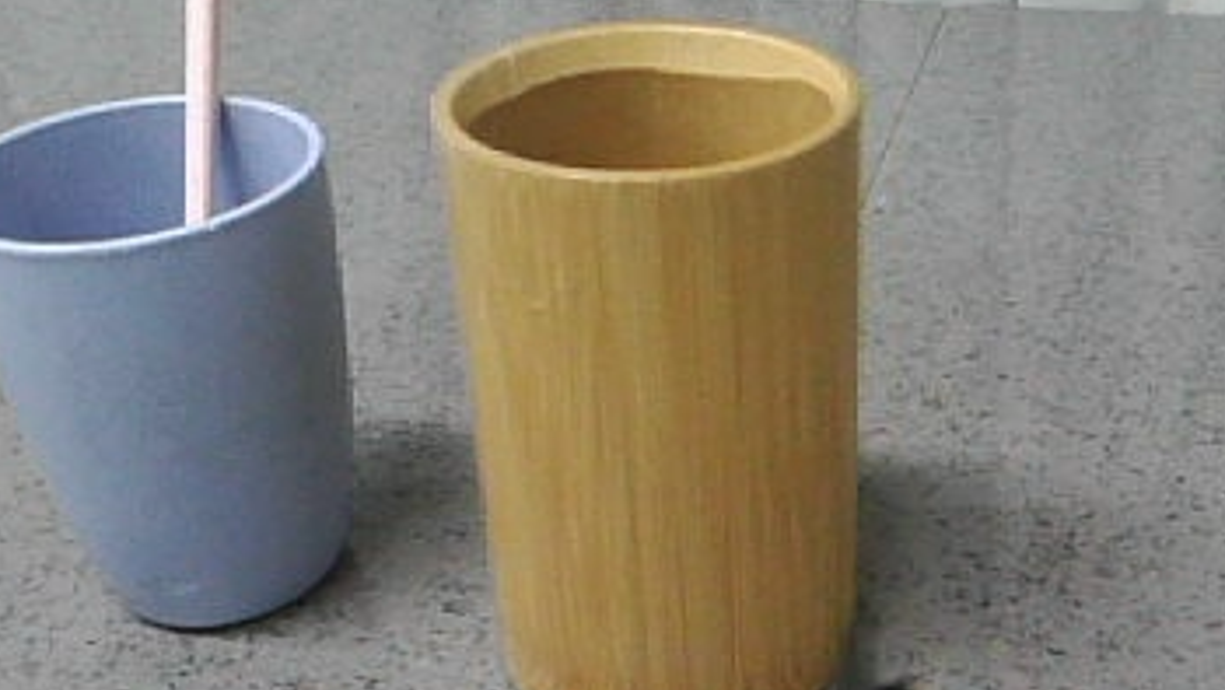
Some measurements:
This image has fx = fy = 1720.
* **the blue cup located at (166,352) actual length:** 11.9 cm
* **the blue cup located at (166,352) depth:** 34.8 cm
